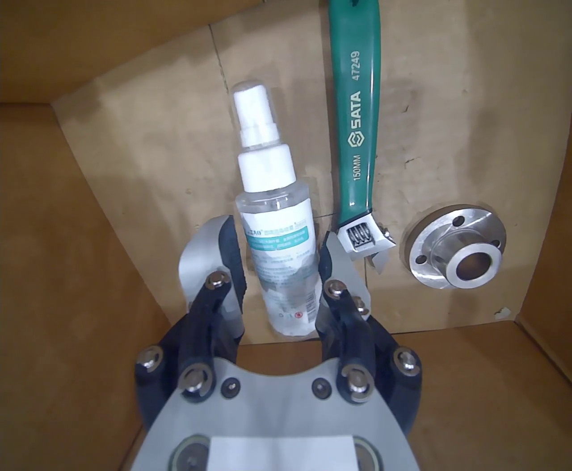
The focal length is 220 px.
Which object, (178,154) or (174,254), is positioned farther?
(174,254)

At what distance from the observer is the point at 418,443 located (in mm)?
108

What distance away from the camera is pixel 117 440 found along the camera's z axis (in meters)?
0.127

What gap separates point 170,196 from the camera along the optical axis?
142mm

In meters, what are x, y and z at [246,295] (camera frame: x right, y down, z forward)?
(-0.027, 0.048, 0.178)

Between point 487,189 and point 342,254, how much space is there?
0.090 meters

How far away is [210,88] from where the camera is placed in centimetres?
10.9

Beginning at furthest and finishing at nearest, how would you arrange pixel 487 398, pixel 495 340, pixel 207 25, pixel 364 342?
pixel 495 340
pixel 487 398
pixel 207 25
pixel 364 342

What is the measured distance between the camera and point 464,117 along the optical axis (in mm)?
99

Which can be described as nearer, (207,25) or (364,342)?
(364,342)

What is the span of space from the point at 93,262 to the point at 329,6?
200mm

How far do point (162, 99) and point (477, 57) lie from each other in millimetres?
158

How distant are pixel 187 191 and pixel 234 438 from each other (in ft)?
0.428

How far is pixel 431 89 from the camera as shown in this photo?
0.096m

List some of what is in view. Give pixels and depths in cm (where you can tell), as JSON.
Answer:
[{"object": "clear spray bottle", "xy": [277, 241]}, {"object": "green-handled wrench", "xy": [358, 133], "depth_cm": 10.0}, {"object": "steel flange", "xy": [455, 253], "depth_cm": 10.9}]

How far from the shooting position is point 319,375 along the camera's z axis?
6.1 centimetres

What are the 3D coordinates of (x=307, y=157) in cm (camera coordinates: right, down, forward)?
(1.6, -4.5, 11.9)

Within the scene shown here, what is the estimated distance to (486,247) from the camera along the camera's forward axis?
0.105m
